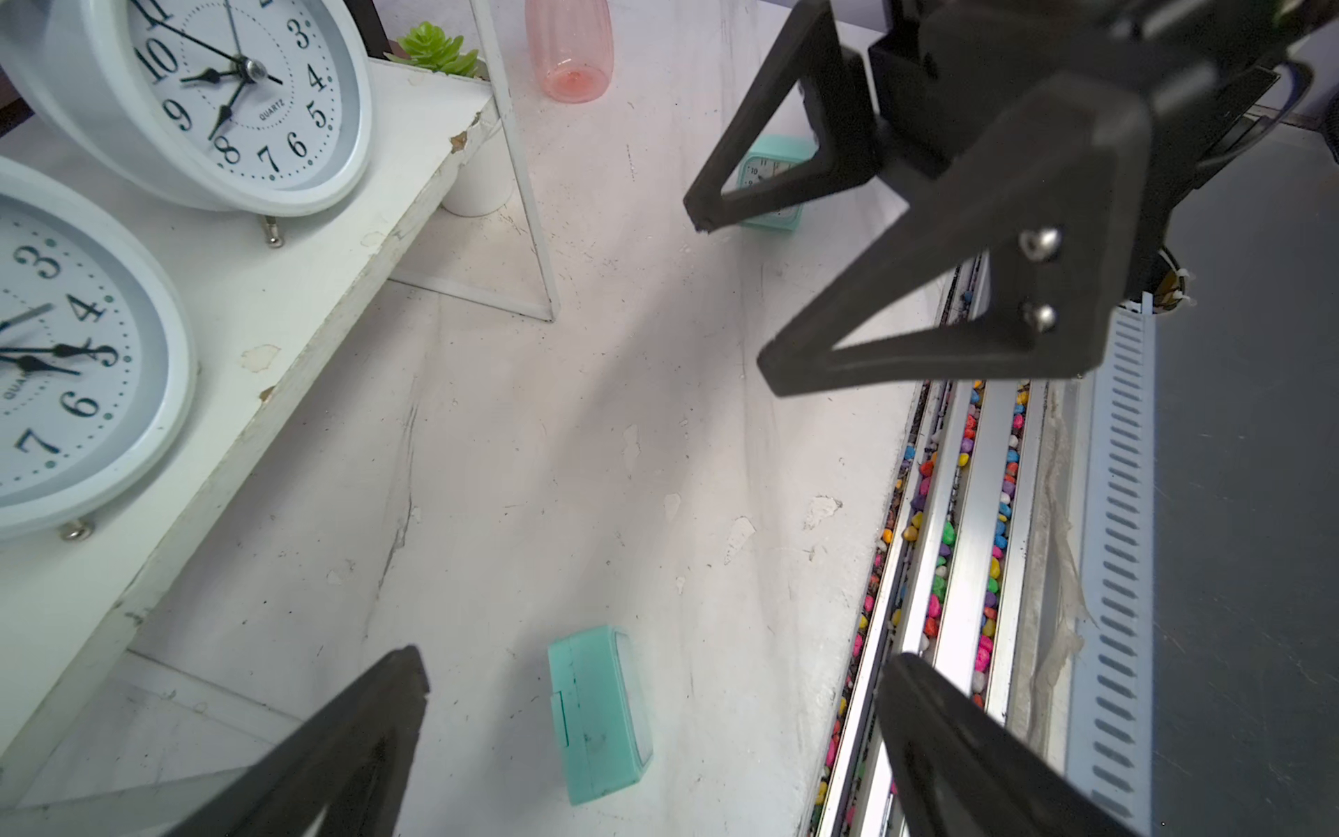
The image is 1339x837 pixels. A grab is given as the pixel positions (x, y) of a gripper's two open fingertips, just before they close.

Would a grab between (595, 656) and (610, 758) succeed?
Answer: No

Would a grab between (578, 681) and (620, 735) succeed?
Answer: No

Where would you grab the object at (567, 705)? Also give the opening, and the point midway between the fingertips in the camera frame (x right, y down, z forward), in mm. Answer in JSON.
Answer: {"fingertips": [[541, 725], [651, 688]], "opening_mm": 55, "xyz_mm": [-29, 135, 229]}

